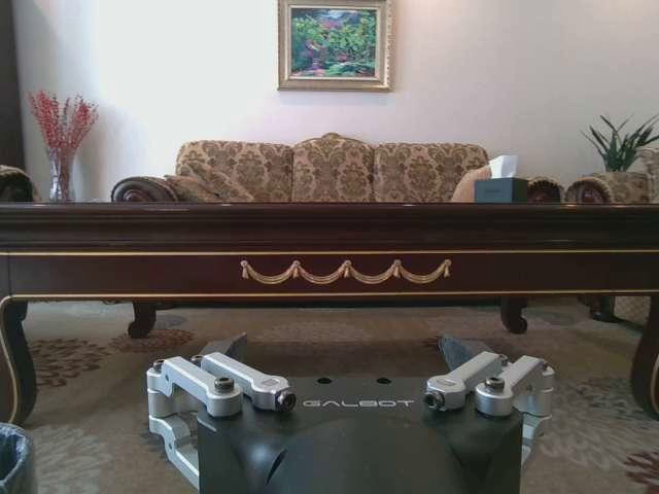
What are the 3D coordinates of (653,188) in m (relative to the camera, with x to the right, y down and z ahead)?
(1.347, -0.249, 1.634)

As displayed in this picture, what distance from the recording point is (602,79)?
2857mm

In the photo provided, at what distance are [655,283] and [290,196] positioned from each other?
6.015ft

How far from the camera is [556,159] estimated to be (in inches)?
113.76

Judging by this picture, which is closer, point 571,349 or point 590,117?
point 571,349

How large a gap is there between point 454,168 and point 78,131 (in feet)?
8.18

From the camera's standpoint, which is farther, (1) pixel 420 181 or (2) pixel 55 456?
(1) pixel 420 181

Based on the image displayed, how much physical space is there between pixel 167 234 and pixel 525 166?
2704 millimetres

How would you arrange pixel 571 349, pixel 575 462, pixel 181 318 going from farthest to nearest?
pixel 181 318 → pixel 571 349 → pixel 575 462

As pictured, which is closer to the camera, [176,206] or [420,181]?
[176,206]

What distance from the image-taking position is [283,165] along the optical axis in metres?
2.58

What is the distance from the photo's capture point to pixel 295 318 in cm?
182.7

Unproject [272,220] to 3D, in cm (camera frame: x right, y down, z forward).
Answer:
(-10.7, -5.9, 83.2)

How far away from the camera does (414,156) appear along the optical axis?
101.07 inches

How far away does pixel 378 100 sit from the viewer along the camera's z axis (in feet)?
9.30

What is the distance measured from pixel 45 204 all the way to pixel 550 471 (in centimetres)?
110.8

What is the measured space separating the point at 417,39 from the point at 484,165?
1.04 m

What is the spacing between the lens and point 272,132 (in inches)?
111.65

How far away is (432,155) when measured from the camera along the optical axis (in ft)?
8.42

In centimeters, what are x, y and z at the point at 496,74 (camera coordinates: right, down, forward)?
(122.2, -124.2, 283.6)

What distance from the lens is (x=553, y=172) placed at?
2887 millimetres

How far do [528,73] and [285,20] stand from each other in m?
1.75

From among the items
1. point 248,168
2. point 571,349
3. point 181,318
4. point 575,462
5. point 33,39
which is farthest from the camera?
point 33,39
